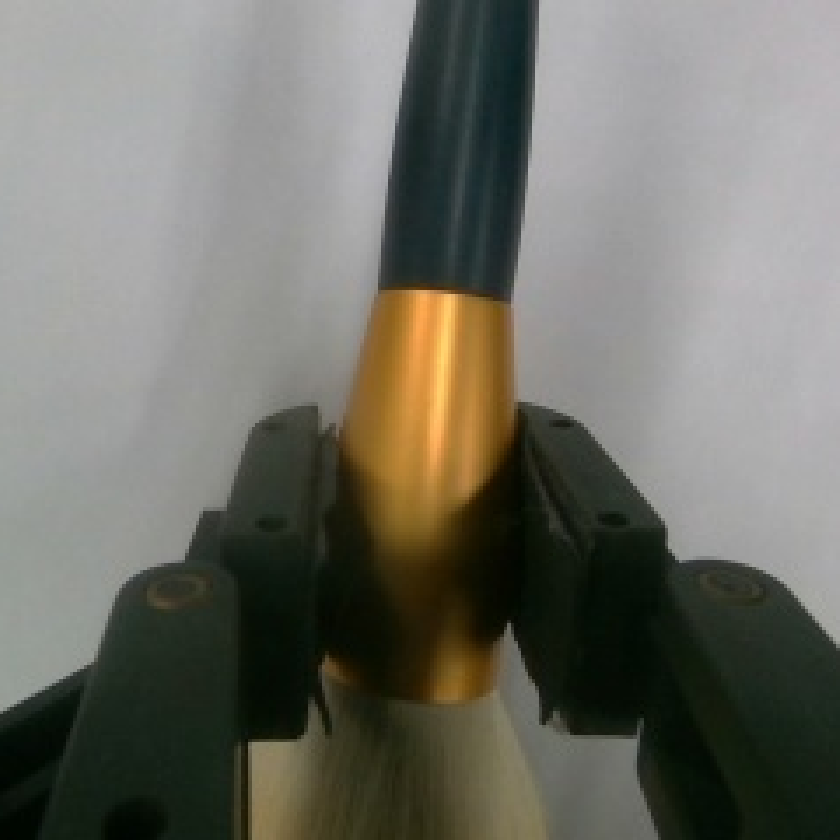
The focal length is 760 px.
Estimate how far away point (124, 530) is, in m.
0.124
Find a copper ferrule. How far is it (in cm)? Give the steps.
Position in the image: (418, 614)
Endpoints: (414, 697), (439, 291)
Size in pixels = sqrt((439 - 414)**2 + (697 - 291)**2) = 407 px
Physical size ~ 4.4 cm
Distance = focal length * physical size / size in pixels = 760 * 4.4 / 407 = 8.2 cm
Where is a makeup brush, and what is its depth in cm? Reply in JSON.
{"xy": [414, 775], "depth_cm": 7.9}
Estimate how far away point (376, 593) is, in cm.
8.3
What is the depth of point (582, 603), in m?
0.070
